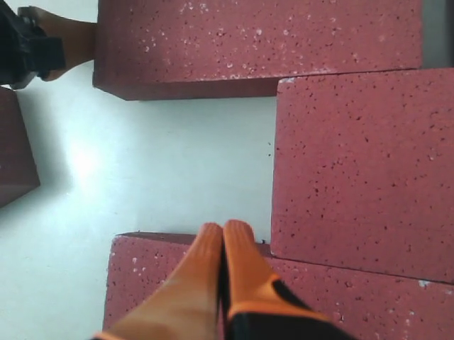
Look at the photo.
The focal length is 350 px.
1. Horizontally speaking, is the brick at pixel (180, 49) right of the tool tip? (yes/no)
No.
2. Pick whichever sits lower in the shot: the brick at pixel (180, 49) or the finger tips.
In the shot, the finger tips appear lower than the brick at pixel (180, 49).
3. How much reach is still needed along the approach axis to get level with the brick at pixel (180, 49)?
Around 7.3in forward.
